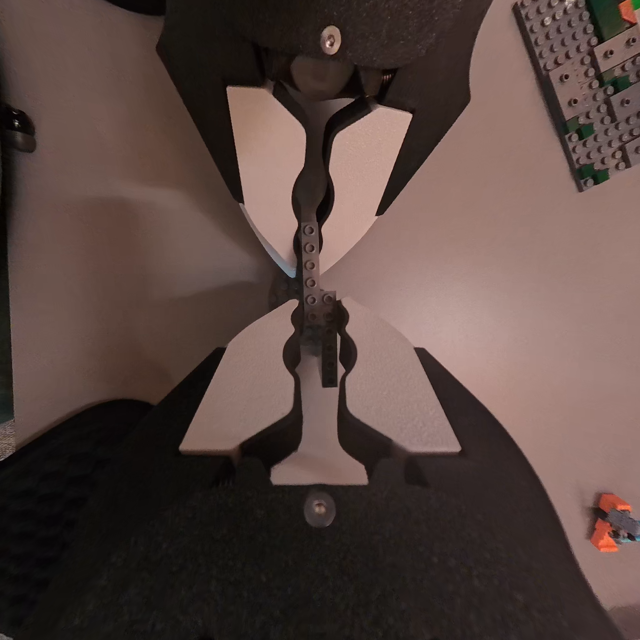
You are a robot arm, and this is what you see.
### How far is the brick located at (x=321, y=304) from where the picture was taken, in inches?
5.3 in

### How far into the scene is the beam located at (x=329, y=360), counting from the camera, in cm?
13.9 cm

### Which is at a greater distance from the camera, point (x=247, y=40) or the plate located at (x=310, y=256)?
The plate located at (x=310, y=256)

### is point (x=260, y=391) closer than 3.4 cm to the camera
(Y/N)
N

